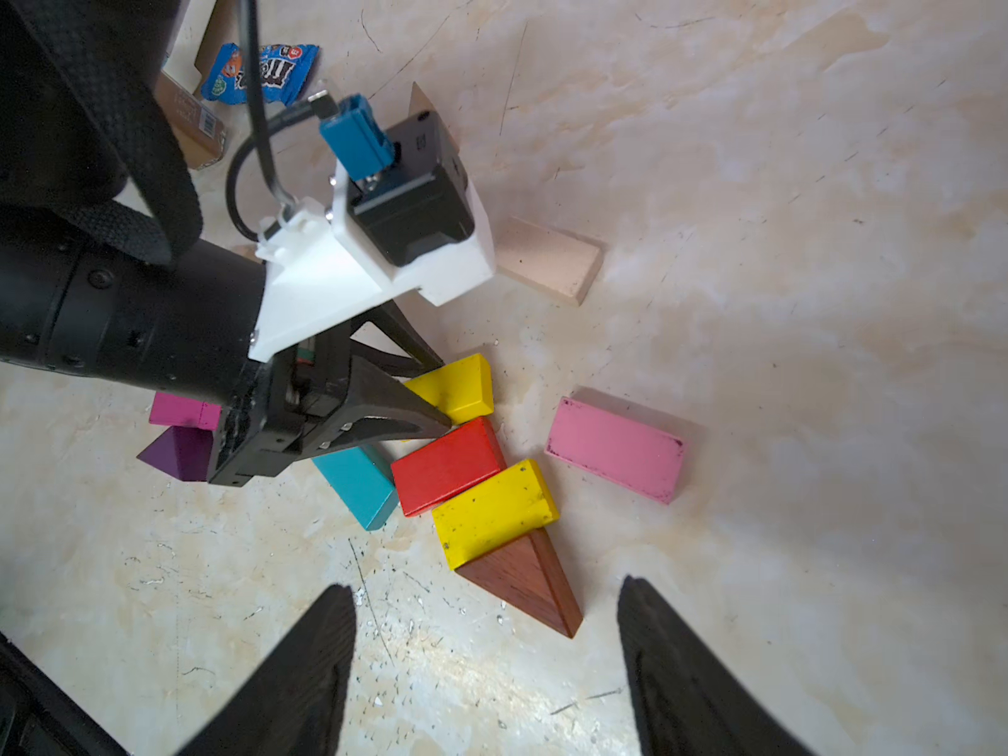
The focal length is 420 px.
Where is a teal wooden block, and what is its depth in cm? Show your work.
Position in the image: (354, 470)
Endpoints: (340, 498), (386, 463)
Span in the image = sqrt((386 - 340)^2 + (498 - 463)^2) = 58 px
Actual span: about 3.3 cm
Distance from the camera = focal length * actual span / span in the image = 420 * 3.3 / 58 = 23.9 cm
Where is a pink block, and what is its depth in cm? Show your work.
Position in the image: (622, 450)
Endpoints: (605, 479), (628, 419)
Span in the image = sqrt((628 - 605)^2 + (479 - 419)^2) = 64 px
Actual span: about 2.9 cm
Distance from the camera = focal length * actual span / span in the image = 420 * 2.9 / 64 = 19.0 cm
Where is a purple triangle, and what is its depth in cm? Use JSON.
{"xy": [177, 452], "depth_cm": 29.5}
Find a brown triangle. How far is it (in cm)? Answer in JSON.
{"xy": [518, 573], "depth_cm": 19.2}
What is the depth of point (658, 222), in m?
0.239
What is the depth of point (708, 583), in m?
0.191
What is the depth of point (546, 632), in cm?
21.0
